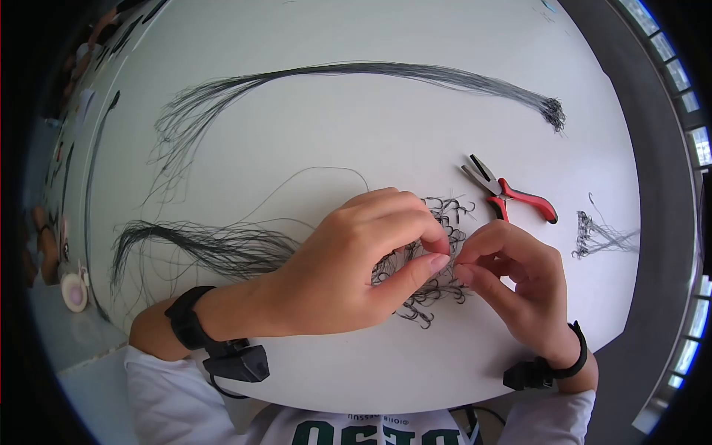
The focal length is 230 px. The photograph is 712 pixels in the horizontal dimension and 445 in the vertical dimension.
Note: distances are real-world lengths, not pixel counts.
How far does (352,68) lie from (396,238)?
17.4 centimetres

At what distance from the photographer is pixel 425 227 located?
128 millimetres

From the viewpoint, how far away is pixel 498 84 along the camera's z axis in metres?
0.191

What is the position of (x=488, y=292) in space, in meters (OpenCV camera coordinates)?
(0.075, 0.043, 0.128)

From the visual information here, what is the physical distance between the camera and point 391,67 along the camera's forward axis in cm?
18.4

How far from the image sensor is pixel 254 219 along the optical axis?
181 millimetres

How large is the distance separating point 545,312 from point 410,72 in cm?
23.2

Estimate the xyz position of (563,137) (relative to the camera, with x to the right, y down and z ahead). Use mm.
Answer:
(245, -111, 196)

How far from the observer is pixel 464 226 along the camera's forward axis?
18.7 cm

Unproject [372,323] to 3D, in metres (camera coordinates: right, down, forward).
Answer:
(0.001, 0.056, 0.122)

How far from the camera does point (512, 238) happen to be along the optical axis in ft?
0.398

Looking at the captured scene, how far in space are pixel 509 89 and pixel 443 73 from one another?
8.4cm

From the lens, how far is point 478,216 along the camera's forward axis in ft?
0.618

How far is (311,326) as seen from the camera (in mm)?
120

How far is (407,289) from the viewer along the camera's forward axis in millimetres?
126

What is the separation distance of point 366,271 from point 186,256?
0.194 meters
